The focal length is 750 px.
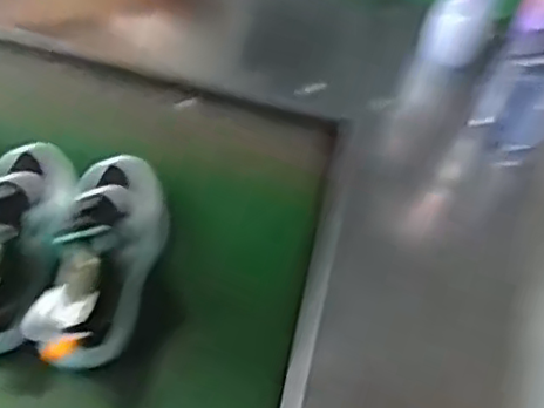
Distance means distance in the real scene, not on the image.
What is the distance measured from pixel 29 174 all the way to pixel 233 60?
0.536 metres

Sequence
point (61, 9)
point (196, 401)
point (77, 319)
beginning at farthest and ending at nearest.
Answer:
point (61, 9) > point (196, 401) > point (77, 319)

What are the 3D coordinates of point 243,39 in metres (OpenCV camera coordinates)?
(-0.047, -0.271, 1.238)

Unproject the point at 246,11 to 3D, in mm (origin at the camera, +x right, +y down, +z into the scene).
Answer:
(-41, -314, 1227)

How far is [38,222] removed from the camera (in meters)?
0.768

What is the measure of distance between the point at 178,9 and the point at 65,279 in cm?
67.2

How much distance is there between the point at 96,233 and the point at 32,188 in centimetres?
15.0

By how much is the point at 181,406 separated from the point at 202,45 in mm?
688

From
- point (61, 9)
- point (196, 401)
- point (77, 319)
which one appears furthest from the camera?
point (61, 9)

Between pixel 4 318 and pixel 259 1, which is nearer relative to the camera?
pixel 4 318

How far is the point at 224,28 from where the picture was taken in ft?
4.055

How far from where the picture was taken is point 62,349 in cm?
65.1

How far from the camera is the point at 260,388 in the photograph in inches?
30.10

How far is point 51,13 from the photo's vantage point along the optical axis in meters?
1.165

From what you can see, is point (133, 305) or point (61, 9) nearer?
point (133, 305)

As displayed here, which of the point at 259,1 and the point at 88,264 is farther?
the point at 259,1

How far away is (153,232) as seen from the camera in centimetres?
77.2

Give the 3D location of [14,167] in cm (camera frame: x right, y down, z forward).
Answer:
(-27.4, -3.9, 79.5)

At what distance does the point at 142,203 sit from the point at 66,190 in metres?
0.085

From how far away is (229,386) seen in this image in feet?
2.467

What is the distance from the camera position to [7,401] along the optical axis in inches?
27.87

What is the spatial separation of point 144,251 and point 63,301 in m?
0.118

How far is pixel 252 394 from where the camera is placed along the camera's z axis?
75.7cm
